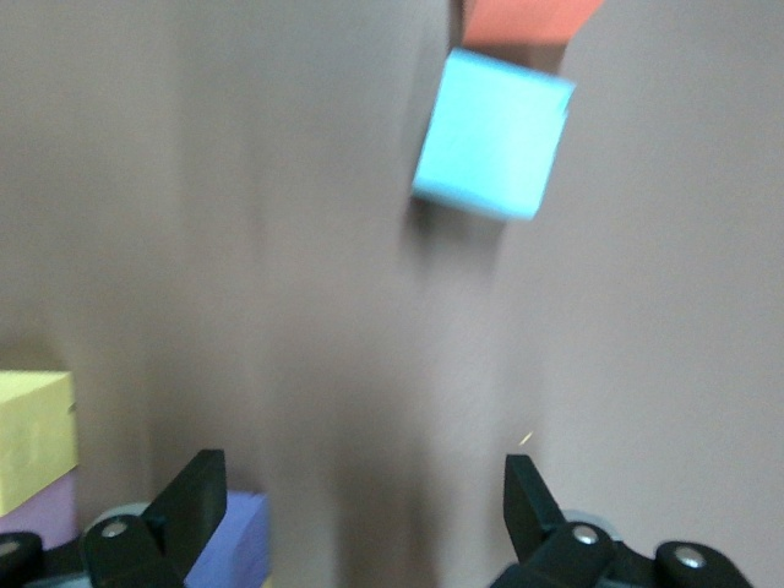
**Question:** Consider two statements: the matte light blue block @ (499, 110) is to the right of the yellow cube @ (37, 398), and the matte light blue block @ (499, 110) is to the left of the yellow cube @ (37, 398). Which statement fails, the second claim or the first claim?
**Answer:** The second claim

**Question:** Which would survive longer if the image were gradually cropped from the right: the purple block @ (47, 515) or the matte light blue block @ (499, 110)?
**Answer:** The purple block

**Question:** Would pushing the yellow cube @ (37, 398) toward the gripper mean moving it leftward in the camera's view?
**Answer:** No

